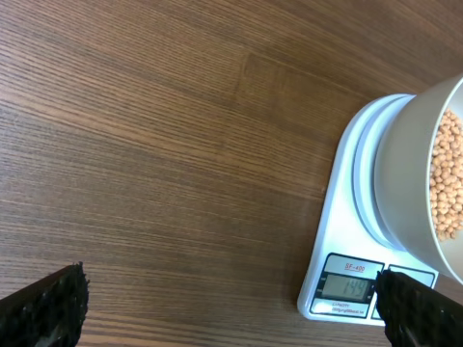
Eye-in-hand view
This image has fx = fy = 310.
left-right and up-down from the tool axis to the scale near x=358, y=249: 4 inches to the right; 4 inches down
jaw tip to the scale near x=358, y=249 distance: 8 inches
